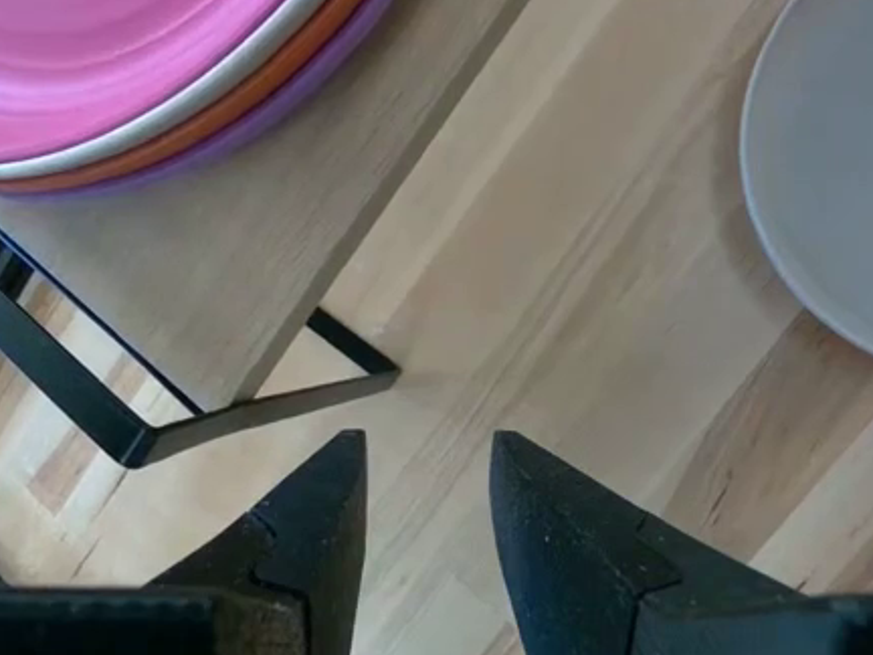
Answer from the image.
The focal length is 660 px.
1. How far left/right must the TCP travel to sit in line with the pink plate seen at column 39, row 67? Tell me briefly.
Maybe 8.2 centimeters to the left.
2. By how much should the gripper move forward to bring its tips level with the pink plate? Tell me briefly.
Something like 5.1 centimeters.
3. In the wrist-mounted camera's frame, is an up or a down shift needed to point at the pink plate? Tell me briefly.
Shift up, then it points at the pink plate.
